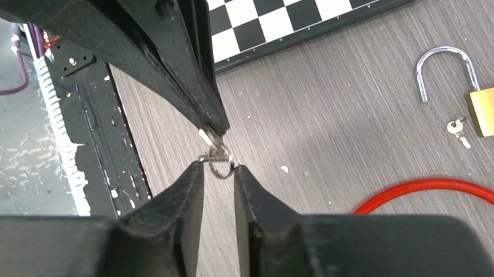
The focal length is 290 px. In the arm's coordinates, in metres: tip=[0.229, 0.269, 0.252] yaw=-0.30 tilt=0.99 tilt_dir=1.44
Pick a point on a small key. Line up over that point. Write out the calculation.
Small key: at (454, 127)
Going straight down, the gripper lands at: (267, 164)
Gap right in the picture ≈ 0.212 m
Gap up in the picture ≈ 0.043 m
Picture right, in the arm's axes = (cos(yaw), sin(yaw)) = (cos(-0.30), sin(-0.30)) = (0.955, -0.296)
Picture up, in the arm's axes = (-sin(yaw), cos(yaw)) = (0.296, 0.955)
Move = gap right × picture right + gap up × picture up = 0.212 × (0.955, -0.296) + 0.043 × (0.296, 0.955) = (0.215, -0.022) m
New position = tip + move = (0.229, 0.269) + (0.215, -0.022) = (0.444, 0.247) m
Length of the move = √(0.215² + (-0.022)²) = 0.216 m
Lined up already (within 0.02 m)? 0.216 ≥ 0.02, so no
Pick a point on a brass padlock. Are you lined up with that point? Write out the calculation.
Brass padlock: at (488, 99)
Going straight down, the gripper lands at: (267, 164)
Gap right in the picture ≈ 0.238 m
Gap up in the picture ≈ 0.071 m
Picture right, in the arm's axes = (cos(yaw), sin(yaw)) = (cos(-0.30), sin(-0.30)) = (0.955, -0.296)
Picture up, in the arm's axes = (-sin(yaw), cos(yaw)) = (0.296, 0.955)
Move = gap right × picture right + gap up × picture up = 0.238 × (0.955, -0.296) + 0.071 × (0.296, 0.955) = (0.248, -0.003) m
New position = tip + move = (0.229, 0.269) + (0.248, -0.003) = (0.477, 0.266) m
Length of the move = √(0.248² + (-0.003)²) = 0.248 m
Lined up (within 0.02 m)? 0.248 ≥ 0.02, so no
